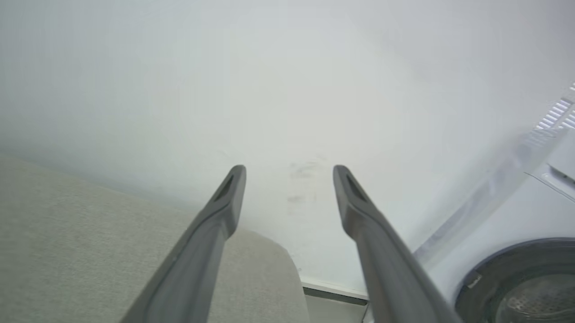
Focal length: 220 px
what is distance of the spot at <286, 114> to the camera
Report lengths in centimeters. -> Approx. 50.4 cm
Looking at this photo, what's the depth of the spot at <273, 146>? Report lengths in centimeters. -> Approx. 53.3 cm
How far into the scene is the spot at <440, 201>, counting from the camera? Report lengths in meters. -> Approx. 0.635 m
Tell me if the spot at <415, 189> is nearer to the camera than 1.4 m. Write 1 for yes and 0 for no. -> 1
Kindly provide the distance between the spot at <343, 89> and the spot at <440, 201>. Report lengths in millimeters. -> Approx. 449 mm
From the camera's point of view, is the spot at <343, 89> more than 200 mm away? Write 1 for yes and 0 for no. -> 1
